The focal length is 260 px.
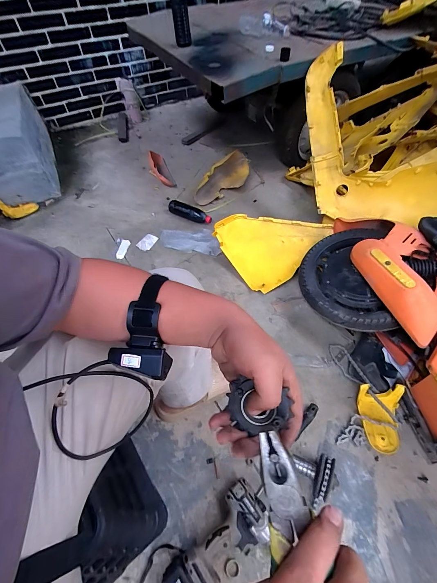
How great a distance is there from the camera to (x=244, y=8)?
1334mm

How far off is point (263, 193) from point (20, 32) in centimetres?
143.7

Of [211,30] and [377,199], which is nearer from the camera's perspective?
[377,199]

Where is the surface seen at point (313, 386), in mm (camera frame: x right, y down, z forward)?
(290, 289, 802)

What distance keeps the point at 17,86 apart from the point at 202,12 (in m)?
1.067

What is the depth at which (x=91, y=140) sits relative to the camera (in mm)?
1575

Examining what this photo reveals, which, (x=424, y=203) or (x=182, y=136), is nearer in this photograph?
(x=424, y=203)

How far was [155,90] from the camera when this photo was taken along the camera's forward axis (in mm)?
1868

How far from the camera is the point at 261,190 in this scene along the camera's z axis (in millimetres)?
1381

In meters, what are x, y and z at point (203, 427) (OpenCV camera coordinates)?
(-0.043, 0.379, 0.735)

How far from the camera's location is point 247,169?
4.565 ft

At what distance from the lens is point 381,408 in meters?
0.738

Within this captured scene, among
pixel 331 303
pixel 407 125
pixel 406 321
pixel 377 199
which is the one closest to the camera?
pixel 406 321

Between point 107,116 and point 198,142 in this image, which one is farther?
point 107,116

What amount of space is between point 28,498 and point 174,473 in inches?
18.80

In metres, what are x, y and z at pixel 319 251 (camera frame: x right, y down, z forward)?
(0.368, -0.147, 0.959)

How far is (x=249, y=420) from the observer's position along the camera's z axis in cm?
25.8

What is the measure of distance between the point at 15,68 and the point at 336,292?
198.8cm

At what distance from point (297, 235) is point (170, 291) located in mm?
853

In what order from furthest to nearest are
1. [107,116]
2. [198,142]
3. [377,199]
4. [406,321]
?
[107,116] → [198,142] → [377,199] → [406,321]

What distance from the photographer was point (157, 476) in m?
0.681

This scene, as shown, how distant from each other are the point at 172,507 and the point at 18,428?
0.534 metres

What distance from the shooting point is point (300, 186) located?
1.360 m
